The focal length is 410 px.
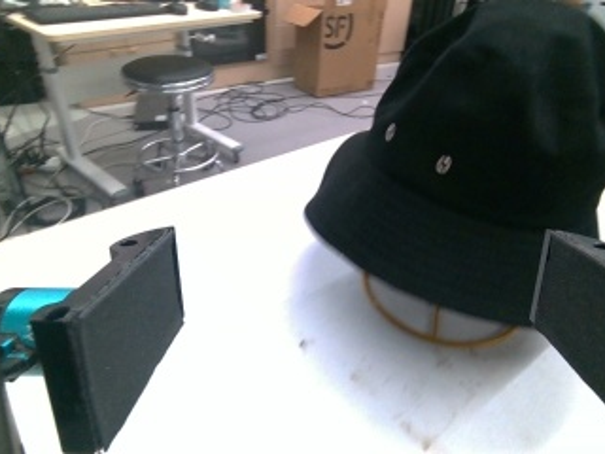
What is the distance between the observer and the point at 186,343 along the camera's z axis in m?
0.340

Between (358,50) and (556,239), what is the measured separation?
9.352 ft

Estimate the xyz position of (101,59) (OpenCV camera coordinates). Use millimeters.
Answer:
(-952, -792, 1961)

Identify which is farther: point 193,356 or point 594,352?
point 193,356

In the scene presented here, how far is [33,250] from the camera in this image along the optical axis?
43.0cm

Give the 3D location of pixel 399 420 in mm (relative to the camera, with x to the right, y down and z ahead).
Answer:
(70, 140, 292)

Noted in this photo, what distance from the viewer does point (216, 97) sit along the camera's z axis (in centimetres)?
258.9

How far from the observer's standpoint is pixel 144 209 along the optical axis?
1.640 feet

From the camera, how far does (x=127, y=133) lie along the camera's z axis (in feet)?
6.897

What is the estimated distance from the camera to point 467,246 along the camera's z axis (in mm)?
265

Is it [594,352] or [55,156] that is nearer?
[594,352]

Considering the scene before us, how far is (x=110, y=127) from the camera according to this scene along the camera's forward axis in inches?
84.55

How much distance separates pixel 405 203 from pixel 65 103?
170.2cm

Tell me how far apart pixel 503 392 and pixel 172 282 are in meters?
0.311

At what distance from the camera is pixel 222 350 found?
0.335 metres

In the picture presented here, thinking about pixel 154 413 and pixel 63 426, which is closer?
pixel 63 426

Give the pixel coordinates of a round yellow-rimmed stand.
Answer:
(430, 316)

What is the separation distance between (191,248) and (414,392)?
26.0cm
